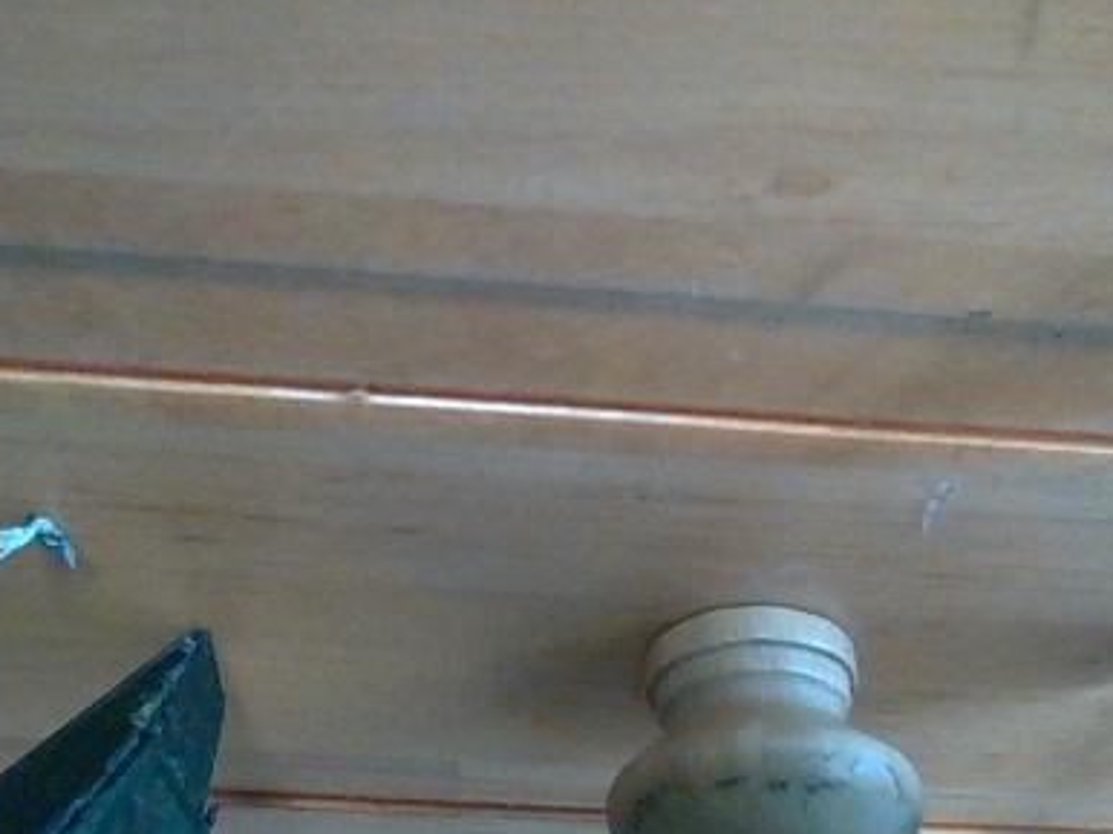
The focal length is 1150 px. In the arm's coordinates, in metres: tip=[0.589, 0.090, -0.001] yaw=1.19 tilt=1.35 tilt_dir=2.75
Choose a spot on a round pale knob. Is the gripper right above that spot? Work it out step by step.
Round pale knob: at (765, 769)
Where the gripper would land: (669, 654)
Offset right in the picture ≈ 0.006 m
Offset up in the picture ≈ -0.015 m
Picture right, in the arm's axes = (cos(yaw), sin(yaw)) = (cos(1.19), sin(1.19)) = (0.372, 0.928)
Picture up, in the arm's axes = (-sin(yaw), cos(yaw)) = (-0.928, 0.372)
Move = offset right * picture right + offset up * picture up = 0.006 * (0.372, 0.928) + (-0.015) * (-0.928, 0.372) = (0.016, 0.000) m
New position = tip + move = (0.589, 0.090) + (0.016, 0.000) = (0.605, 0.090) m
Length of the move = sqrt(0.016^2 + 0.000^2) = 0.016 m
Lined up (within 0.02 m)? 0.016 < 0.02, so yes
